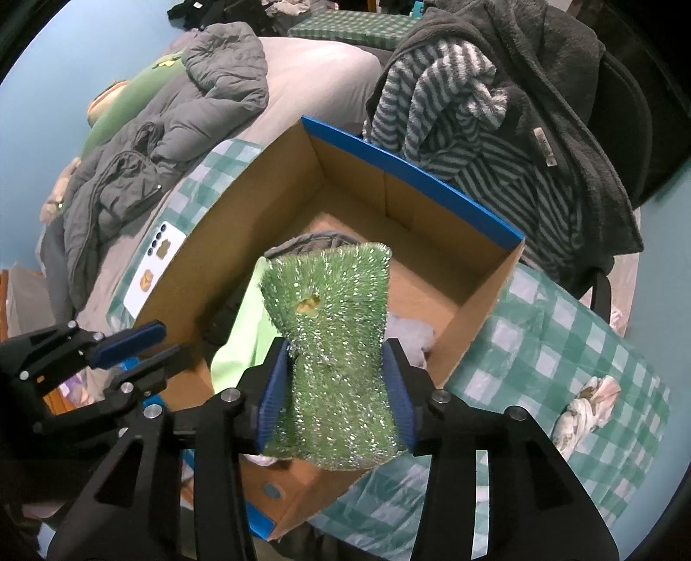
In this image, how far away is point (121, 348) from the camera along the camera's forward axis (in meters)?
0.120

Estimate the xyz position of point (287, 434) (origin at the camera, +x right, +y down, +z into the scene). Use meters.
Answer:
(-0.020, 0.068, 0.101)

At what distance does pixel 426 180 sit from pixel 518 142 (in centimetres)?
25.4

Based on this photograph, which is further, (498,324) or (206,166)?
(206,166)

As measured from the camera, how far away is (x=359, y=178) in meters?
0.253

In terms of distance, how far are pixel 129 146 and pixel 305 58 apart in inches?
30.10

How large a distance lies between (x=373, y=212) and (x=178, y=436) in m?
0.281

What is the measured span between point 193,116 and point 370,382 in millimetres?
892

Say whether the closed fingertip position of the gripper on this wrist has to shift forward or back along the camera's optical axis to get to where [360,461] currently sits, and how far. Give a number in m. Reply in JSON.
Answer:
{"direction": "back", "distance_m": 0.038}

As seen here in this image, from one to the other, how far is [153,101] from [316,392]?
51.60 inches

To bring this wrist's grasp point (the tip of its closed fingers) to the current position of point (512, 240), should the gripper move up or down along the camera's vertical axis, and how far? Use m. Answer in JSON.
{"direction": "up", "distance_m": 0.064}

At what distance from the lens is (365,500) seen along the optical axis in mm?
216

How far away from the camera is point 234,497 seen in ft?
0.134

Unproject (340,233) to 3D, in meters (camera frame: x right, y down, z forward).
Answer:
(0.005, -0.041, 0.234)

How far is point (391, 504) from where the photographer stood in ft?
0.687

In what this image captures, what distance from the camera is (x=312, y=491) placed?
190 millimetres

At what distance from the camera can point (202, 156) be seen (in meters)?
0.725

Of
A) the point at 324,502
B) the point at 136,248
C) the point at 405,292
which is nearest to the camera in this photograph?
the point at 324,502

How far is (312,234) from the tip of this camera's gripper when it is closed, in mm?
128

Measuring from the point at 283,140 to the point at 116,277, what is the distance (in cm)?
88.3

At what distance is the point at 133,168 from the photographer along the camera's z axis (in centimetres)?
65.4

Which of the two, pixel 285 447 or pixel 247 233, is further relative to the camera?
pixel 247 233

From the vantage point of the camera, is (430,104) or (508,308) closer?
(508,308)

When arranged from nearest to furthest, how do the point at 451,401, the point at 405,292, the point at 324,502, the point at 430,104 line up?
1. the point at 451,401
2. the point at 324,502
3. the point at 405,292
4. the point at 430,104

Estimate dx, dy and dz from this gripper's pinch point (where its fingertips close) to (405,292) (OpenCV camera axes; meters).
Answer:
(0.072, -0.022, 0.139)

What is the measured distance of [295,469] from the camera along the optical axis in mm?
239

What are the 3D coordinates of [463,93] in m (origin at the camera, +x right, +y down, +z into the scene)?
(0.168, -0.241, 0.254)
